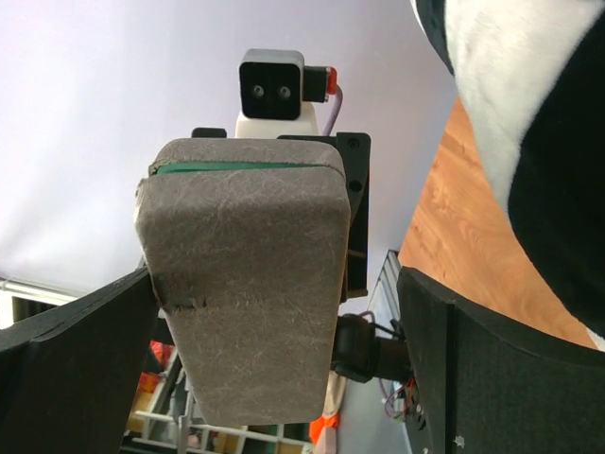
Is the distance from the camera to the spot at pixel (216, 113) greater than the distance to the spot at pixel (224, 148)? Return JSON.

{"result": true}

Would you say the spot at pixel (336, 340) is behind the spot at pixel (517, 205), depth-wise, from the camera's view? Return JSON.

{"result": true}

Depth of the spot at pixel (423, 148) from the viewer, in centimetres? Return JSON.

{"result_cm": 79.4}

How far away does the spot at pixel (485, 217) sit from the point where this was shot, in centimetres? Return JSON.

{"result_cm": 52.8}

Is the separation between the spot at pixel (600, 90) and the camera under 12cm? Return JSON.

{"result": false}

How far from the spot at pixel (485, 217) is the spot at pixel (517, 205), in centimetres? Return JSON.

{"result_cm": 35.5}

